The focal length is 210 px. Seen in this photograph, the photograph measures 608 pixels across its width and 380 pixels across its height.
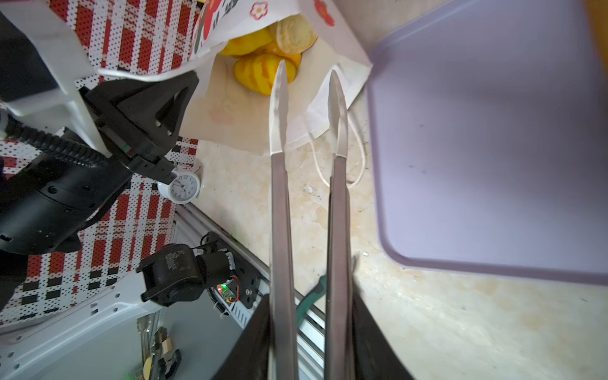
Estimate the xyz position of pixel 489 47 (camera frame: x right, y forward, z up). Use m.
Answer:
(0.183, 0.214, 0.131)

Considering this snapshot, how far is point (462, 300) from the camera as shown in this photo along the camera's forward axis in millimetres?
218

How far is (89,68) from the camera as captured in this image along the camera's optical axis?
5.41 inches

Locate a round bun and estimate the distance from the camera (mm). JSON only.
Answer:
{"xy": [294, 32], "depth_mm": 312}

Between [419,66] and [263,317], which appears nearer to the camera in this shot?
[263,317]

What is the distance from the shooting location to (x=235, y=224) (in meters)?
0.46

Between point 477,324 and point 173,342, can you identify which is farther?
point 173,342

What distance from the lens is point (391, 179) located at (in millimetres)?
266

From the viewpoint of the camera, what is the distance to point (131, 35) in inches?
19.07

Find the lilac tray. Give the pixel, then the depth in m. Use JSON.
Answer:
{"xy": [493, 131], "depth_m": 0.209}

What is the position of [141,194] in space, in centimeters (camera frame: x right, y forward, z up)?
(-45.2, 57.7, -2.1)

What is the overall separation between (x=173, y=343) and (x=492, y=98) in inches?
33.44

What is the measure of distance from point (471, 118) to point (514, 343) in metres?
0.20

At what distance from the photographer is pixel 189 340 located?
55.0 centimetres

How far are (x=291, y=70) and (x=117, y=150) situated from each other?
26.9 centimetres

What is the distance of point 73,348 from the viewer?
0.29 metres

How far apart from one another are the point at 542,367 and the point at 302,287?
0.869 ft

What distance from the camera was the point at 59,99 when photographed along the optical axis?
0.14 m

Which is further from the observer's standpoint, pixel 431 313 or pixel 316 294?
pixel 316 294
